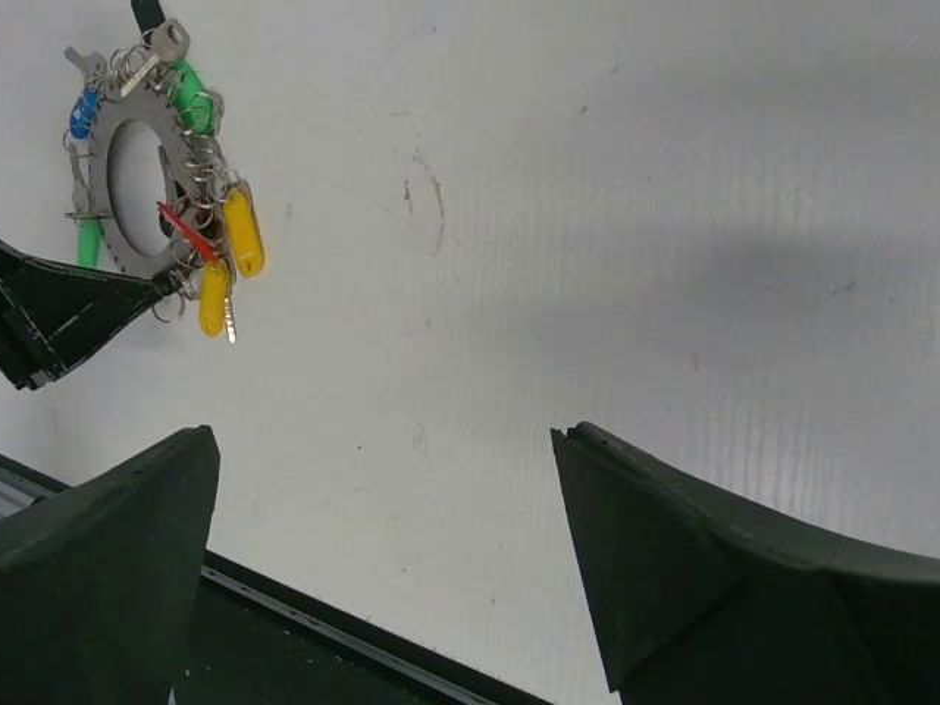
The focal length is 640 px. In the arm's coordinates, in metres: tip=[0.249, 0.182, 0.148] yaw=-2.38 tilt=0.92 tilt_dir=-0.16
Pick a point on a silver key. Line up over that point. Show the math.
Silver key: pixel (171, 40)
Spot straight below the gripper: (596, 351)
Offset right in the image ≈ -0.259 m
Offset up in the image ≈ 0.159 m
Image right, in the arm's axes = (cos(yaw), sin(yaw)) = (cos(-2.38), sin(-2.38)) = (-0.724, -0.690)
Image up, in the arm's axes = (-sin(yaw), cos(yaw)) = (0.690, -0.724)
Move = offset right × image right + offset up × image up = -0.259 × (-0.724, -0.690) + 0.159 × (0.690, -0.724) = (0.297, 0.064) m
New position = tip + move = (0.249, 0.182) + (0.297, 0.064) = (0.546, 0.246) m
Length of the move = √(0.297² + 0.064²) = 0.304 m
Lined up already (within 0.02 m)? 0.304 ≥ 0.02, so no
